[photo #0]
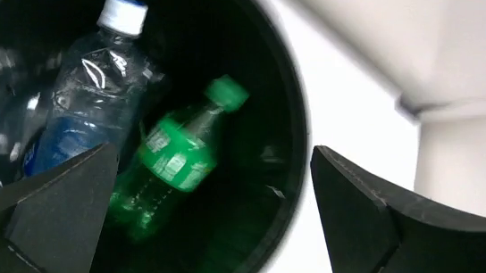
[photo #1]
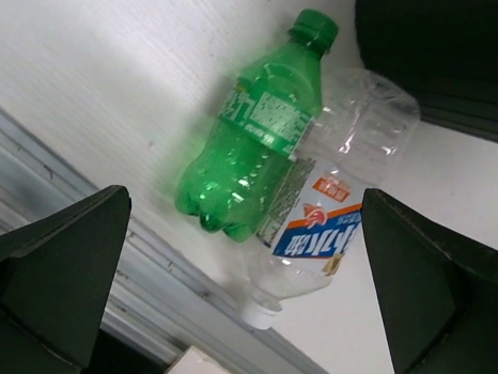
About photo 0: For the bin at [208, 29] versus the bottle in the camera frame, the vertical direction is up.
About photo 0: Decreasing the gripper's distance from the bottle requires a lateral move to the left.
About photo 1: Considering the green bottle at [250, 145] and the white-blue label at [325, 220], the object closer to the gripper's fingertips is the green bottle.
